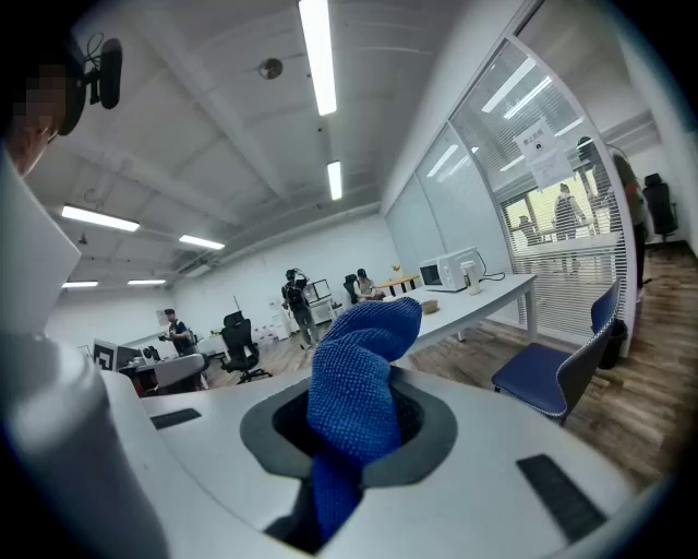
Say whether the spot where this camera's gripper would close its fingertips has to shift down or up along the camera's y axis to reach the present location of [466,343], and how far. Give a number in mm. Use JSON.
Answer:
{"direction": "down", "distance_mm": 641}

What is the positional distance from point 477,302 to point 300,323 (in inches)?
110.96

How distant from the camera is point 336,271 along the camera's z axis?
446.1 cm

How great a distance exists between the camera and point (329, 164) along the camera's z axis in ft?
7.43

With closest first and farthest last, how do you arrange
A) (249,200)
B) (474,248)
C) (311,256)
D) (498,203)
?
(474,248), (498,203), (249,200), (311,256)

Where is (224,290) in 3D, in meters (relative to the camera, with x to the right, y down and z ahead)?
(-3.981, 0.297, 4.314)

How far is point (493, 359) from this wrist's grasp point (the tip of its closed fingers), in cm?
176.3

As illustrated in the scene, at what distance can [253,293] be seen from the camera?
14.345 feet

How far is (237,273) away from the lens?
4.36 metres

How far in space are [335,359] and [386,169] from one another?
3.99m

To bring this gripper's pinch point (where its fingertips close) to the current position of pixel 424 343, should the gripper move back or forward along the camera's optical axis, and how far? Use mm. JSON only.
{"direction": "forward", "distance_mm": 536}

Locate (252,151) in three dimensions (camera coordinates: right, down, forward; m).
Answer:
(-1.731, -2.215, 2.130)

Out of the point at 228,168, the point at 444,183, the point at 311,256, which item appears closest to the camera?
the point at 444,183

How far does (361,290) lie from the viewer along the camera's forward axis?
11.539ft

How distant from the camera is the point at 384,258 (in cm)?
448.6

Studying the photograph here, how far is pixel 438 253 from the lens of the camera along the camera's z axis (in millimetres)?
2529

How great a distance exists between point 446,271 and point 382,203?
3.70m

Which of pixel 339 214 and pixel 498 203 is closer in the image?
pixel 498 203

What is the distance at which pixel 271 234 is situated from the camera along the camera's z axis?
402.9 cm

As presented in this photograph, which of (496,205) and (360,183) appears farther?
(360,183)

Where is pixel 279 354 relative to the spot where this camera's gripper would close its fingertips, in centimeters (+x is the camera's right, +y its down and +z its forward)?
(-157.8, 150.2, 308.6)

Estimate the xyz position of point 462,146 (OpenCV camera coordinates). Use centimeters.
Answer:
(116.0, -143.4, 128.6)

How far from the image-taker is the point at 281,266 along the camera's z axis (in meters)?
4.44

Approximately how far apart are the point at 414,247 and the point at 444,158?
185.7 cm

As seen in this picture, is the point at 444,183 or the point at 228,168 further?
the point at 228,168

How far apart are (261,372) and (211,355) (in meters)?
2.97

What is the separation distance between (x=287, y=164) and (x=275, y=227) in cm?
170.9
